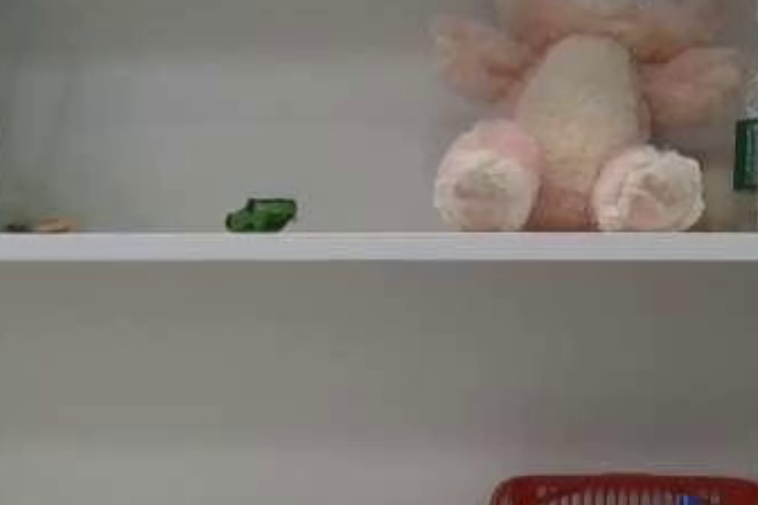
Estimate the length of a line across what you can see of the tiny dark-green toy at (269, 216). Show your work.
True size ≈ 6.0 cm
Endpoints: (226, 216), (294, 216)
Size in pixels = 294 - 226 = 68 px
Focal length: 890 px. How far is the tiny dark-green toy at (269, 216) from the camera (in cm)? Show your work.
Distance from the camera = focal length · true size / size in pixels = 890 · 6.0 / 68 = 78.5 cm
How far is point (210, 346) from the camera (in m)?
0.86
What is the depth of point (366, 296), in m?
0.85
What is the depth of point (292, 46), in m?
0.82
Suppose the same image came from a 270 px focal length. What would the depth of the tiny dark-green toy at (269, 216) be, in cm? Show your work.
Distance from the camera = focal length · true size / size in pixels = 270 · 6.0 / 68 = 23.8 cm
